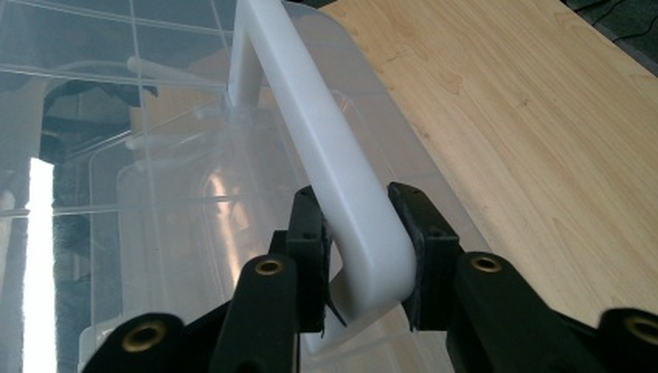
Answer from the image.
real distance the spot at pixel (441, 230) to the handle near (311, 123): 4.6cm
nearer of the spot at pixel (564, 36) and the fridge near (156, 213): can't see any fridge
